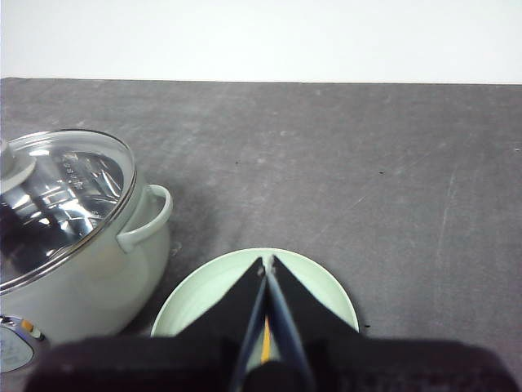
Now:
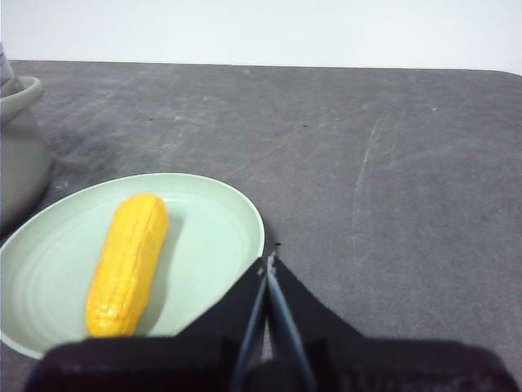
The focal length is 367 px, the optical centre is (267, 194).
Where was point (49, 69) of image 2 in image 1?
[134, 93]
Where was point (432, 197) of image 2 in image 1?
[510, 274]
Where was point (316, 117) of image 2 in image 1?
[393, 160]
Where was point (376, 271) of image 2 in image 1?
hidden
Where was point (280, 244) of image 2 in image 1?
[369, 326]
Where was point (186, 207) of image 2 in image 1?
hidden
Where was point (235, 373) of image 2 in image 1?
on the gripper
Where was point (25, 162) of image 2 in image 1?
[159, 251]
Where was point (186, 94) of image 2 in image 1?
[264, 127]
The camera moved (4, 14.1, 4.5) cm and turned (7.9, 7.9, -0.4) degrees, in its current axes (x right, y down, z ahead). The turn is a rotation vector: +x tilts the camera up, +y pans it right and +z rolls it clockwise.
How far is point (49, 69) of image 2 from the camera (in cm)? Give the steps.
Match in image 1: (134, 93)
Lens distortion: small
Corrected for the turn = (134, 93) rotated by (-7.9, -7.9, 0.4) degrees = (79, 140)
Parallax in y = 140 - 69 = 71 px
Pixels from centre = 140 - 194 = -54 px
Depth = (focal length · move down - pixels from centre · move ahead) / parallax = (367 · 14.1 - (-54) · 4.5) / 71 = (5174.7 - (-243)) / 71 = 5417.7 / 71 = 76.3 cm
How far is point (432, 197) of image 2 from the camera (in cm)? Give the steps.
Match in image 1: (510, 274)
Lens distortion: small
Corrected for the turn = (510, 274) rotated by (-7.9, -7.9, 0.4) degrees = (450, 322)
Parallax in y = 322 - 197 = 125 px
Pixels from centre = 322 - 194 = 128 px
Depth = (focal length · move down - pixels from centre · move ahead) / parallax = (367 · 14.1 - 128 · 4.5) / 125 = (5174.7 - 576) / 125 = 4598.7 / 125 = 36.8 cm
